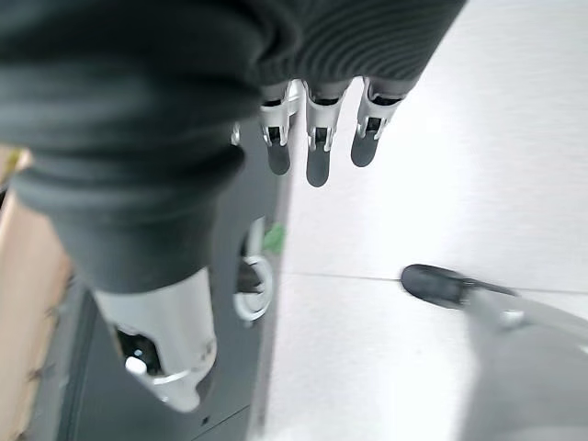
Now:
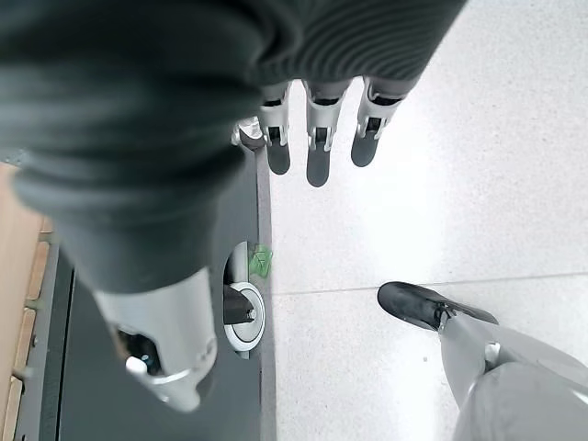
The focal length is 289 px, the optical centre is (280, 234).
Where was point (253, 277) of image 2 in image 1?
[266, 252]
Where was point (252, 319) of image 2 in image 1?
[260, 291]
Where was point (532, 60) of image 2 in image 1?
[570, 74]
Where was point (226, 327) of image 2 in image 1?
[234, 296]
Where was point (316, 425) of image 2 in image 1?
[308, 397]
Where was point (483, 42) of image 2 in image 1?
[525, 50]
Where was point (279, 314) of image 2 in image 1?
[286, 291]
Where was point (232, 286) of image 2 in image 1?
[245, 259]
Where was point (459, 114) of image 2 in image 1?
[491, 118]
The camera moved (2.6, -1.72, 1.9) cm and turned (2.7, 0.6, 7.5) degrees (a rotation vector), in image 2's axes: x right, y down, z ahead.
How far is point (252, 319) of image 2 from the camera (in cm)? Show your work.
Match in image 1: (260, 291)
Lens distortion: small
Corrected for the turn = (260, 291) rotated by (-2.7, -0.6, -7.5) degrees = (265, 308)
Disparity in x = 265 - 252 = 13 px
Pixels from centre = 265 - 280 = -15 px
Depth = (focal length * move right - pixels from centre * move ahead) / disparity = (289 * 2.6 - (-15) * 1.9) / 13 = (751.4 - (-28.5)) / 13 = 779.9 / 13 = 60.0 cm
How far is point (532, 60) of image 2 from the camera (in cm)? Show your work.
Match in image 1: (570, 74)
Lens distortion: too large to triangulate
Estimated depth: about 52.0 cm
